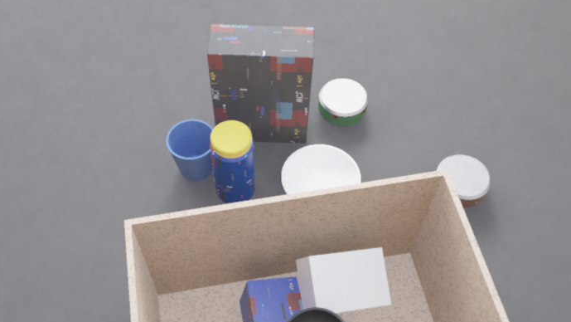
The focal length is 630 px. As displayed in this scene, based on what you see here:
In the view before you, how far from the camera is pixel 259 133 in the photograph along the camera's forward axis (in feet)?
3.46

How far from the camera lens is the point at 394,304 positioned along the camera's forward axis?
0.91 meters

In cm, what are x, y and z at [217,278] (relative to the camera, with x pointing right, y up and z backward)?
(-9.9, -17.0, -90.4)

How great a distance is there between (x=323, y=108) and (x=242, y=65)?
0.703 feet

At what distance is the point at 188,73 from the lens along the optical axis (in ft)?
3.81

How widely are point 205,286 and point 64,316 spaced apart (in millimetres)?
209

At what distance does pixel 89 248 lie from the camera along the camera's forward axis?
0.95 m

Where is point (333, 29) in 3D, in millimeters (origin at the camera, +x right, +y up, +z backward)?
(93, 256, -1233)

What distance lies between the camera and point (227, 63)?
3.011 feet

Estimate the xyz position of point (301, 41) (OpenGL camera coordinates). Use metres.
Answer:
(0.023, 0.173, -0.920)

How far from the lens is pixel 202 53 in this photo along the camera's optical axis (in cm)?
119.0

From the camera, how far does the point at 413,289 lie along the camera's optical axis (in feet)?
3.05

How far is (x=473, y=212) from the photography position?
39.71 inches

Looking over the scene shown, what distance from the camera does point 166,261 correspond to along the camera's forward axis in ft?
2.71
